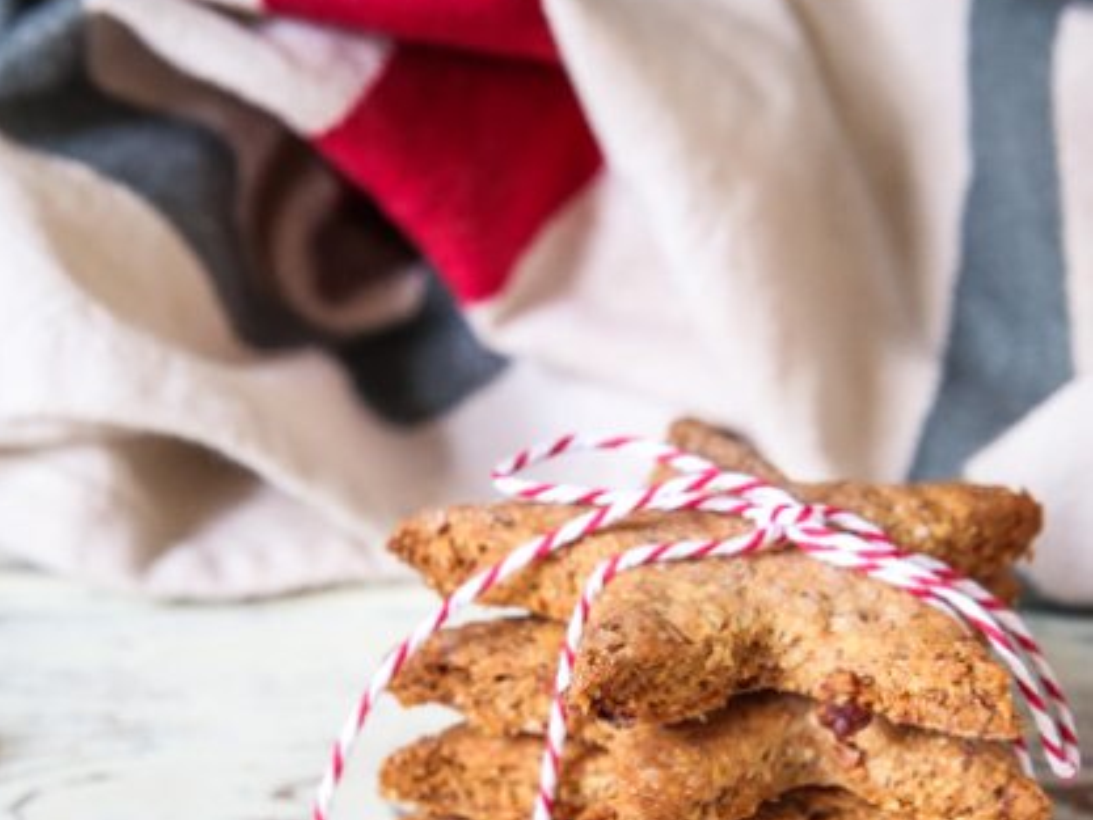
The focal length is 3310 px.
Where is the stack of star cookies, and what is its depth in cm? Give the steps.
Location: (735, 753)
Edge pixels: (394, 690), (1044, 800)
Size in pixels = √((1044 − 394)² + (800 − 690)²) = 659 px
Real size ≈ 7.0 cm
Distance = focal length × real size ÷ size in pixels = 3310 × 7.0 ÷ 659 = 35.2 cm
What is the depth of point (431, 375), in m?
0.479
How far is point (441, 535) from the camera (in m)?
0.371
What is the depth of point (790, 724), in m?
0.353
